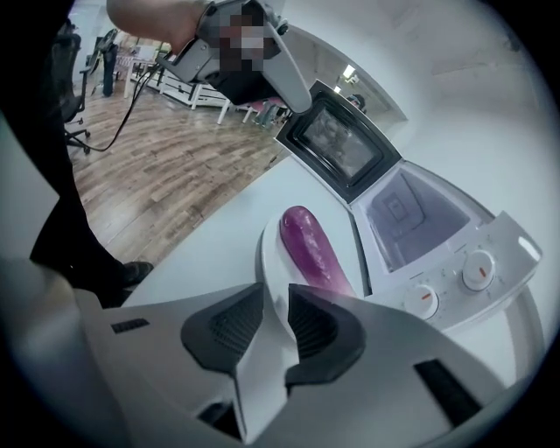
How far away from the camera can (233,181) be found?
4.574ft

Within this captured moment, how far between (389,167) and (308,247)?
419mm

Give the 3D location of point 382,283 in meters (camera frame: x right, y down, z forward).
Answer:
(0.189, 0.113, 0.186)

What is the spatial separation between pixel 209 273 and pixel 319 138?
46.7 centimetres

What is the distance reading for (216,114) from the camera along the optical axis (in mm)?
2455

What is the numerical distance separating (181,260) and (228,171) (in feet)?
5.126

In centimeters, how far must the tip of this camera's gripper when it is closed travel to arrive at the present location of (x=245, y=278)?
2.4

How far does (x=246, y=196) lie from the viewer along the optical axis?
185 millimetres

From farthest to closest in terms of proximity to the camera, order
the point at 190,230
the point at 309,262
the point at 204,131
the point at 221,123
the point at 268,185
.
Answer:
the point at 221,123
the point at 204,131
the point at 190,230
the point at 268,185
the point at 309,262

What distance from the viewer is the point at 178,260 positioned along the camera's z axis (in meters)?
0.090

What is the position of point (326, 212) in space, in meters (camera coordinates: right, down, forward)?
(0.125, -0.021, 0.322)

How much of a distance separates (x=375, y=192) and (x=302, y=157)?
27.6cm

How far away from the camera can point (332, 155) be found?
1.299ft

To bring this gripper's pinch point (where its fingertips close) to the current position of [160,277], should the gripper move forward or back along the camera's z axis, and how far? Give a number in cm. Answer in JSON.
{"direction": "back", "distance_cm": 3.2}

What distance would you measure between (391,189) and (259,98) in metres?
0.470

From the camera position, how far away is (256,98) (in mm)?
129

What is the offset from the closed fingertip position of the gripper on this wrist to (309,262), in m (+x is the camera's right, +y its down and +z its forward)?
(0.040, -0.010, 0.026)

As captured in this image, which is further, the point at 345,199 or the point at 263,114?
the point at 263,114

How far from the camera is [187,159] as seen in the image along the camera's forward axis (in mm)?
1181

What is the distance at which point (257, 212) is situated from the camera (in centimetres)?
17.9

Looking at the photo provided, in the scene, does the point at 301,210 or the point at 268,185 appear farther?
the point at 268,185

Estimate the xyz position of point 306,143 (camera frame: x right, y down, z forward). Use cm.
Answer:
(9.9, -26.0, 40.5)

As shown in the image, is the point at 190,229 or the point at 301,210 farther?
the point at 190,229

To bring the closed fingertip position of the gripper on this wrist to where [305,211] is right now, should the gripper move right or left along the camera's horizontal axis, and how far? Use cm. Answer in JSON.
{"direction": "right", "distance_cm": 4.0}

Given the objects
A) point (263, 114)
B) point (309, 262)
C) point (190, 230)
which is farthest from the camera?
point (263, 114)

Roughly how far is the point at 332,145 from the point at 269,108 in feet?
14.213

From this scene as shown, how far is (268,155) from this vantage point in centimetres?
240.9
